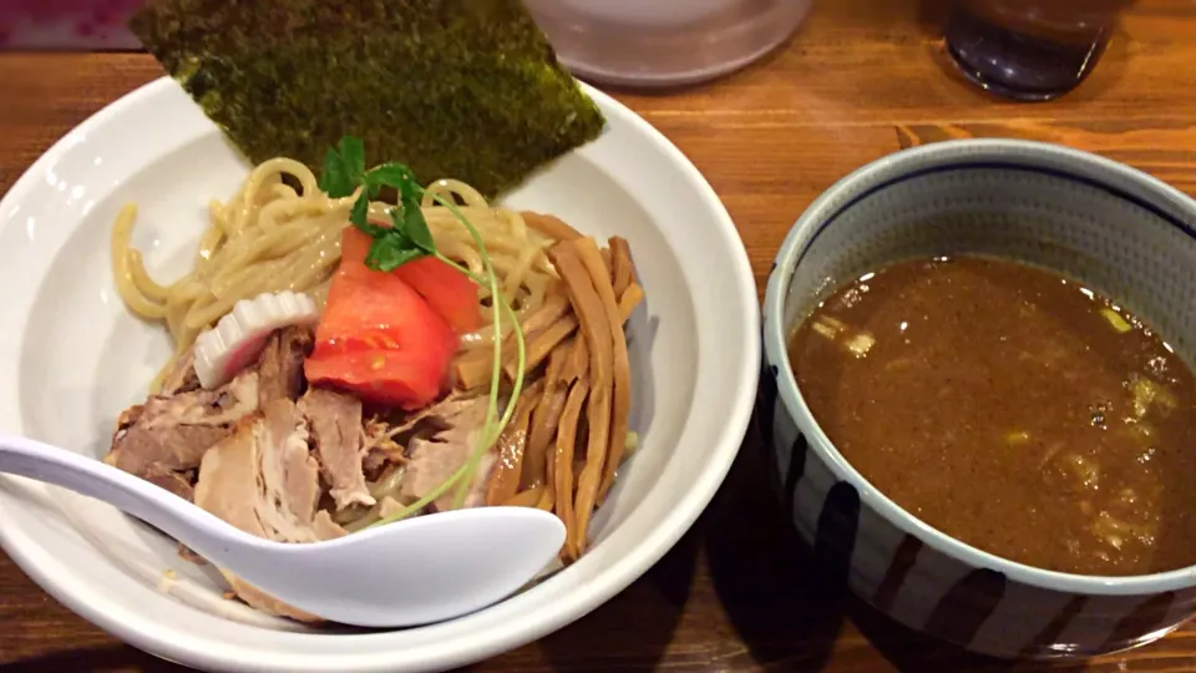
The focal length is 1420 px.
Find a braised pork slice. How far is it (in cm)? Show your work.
Pixel: (265, 489)
Opposite edges: (265, 406), (278, 613)
Size in pixels = √((278 − 265)² + (613 − 406)²) = 207 px
True size ≈ 5.5 cm
Distance = focal length × true size ÷ size in pixels = 1420 × 5.5 ÷ 207 = 37.7 cm
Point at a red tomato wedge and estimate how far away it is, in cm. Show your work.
Pixel: (380, 340)
Opposite edges: (328, 297), (440, 389)
Size in pixels = √((440 − 328)² + (389 − 297)²) = 145 px
True size ≈ 4.0 cm
Distance = focal length × true size ÷ size in pixels = 1420 × 4.0 ÷ 145 = 39.2 cm
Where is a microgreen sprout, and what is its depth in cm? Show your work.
Pixel: (412, 248)
Opposite edges: (360, 140), (491, 446)
Size in pixels = √((491 − 360)² + (446 − 140)²) = 333 px
True size ≈ 9.4 cm
Distance = focal length × true size ÷ size in pixels = 1420 × 9.4 ÷ 333 = 40.1 cm
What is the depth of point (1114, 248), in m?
0.385
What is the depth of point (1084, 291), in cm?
39.5
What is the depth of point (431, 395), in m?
0.400
